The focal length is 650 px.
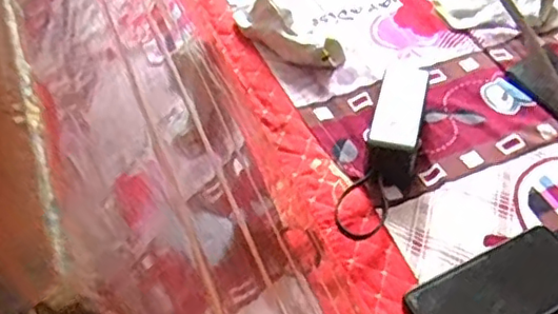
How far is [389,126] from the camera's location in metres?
0.635

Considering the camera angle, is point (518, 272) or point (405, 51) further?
point (405, 51)

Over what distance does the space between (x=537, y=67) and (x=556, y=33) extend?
0.278 ft

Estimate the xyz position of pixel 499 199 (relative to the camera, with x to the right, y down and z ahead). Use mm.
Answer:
(215, 42, 625)

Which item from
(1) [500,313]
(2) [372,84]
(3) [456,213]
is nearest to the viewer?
(1) [500,313]

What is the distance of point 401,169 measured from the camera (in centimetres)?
64.7

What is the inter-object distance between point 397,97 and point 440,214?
0.434ft

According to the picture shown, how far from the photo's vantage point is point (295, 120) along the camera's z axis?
2.302 ft

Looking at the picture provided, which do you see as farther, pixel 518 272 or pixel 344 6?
pixel 344 6

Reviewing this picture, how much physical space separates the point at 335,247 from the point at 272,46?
0.949ft

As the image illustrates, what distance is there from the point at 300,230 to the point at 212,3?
38.7 cm

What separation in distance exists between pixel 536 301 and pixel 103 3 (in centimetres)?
82.8

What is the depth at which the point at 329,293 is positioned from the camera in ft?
1.834

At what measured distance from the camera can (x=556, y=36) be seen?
792mm

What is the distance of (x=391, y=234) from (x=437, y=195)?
0.068 m

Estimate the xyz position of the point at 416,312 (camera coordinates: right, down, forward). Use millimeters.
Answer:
(114, 128, 529)

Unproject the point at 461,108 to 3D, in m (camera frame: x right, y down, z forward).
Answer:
(0.200, -0.054, 0.706)

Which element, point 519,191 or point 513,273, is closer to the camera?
point 513,273

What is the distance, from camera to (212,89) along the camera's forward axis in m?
0.782

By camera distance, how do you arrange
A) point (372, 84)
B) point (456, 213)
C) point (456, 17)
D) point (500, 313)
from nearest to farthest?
1. point (500, 313)
2. point (456, 213)
3. point (372, 84)
4. point (456, 17)

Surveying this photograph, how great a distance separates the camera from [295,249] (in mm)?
596

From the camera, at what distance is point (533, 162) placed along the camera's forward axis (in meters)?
0.660

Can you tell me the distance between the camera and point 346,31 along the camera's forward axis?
812mm
